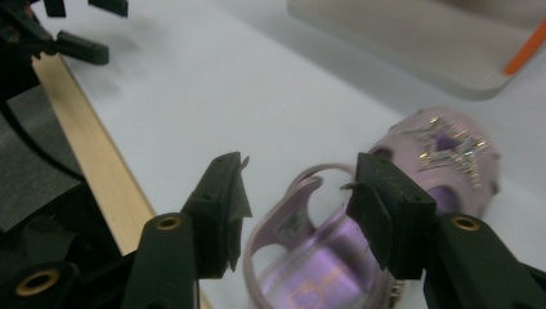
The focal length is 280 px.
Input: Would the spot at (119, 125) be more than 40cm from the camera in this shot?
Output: No.
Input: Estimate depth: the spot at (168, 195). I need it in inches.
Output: About 8.3in.
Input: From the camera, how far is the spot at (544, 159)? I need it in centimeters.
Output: About 19.0cm.
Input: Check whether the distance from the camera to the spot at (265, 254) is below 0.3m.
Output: Yes.
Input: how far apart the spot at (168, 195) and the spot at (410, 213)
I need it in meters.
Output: About 0.182m.
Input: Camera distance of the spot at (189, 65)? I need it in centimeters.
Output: About 29.8cm.
